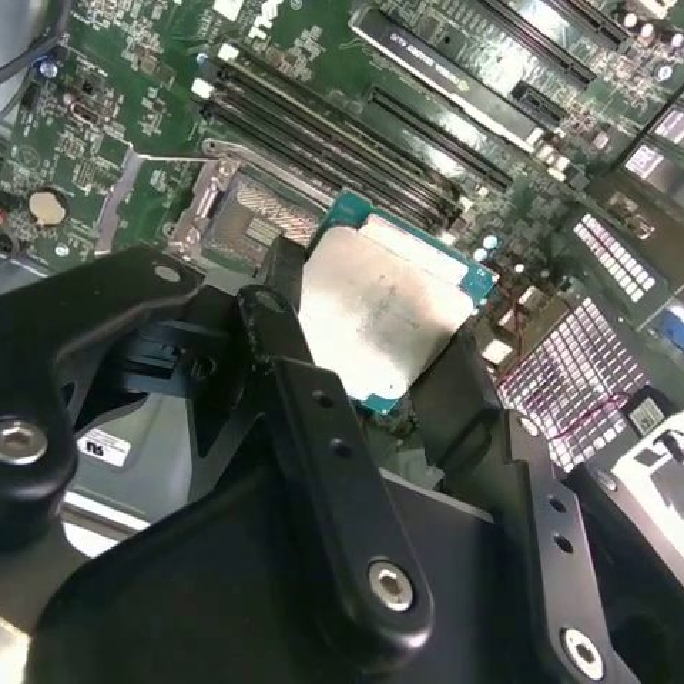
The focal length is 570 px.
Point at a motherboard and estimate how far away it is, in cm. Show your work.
Location: (198, 128)
Endpoints: (12, 138), (634, 138)
Span in pixels = 634 - 12 = 622 px
Real span ≈ 33.4 cm
Distance from the camera = focal length * real span / span in pixels = 570 * 33.4 / 622 = 30.6 cm
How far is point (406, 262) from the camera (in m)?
0.134
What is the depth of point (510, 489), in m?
0.096
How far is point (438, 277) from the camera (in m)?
0.137
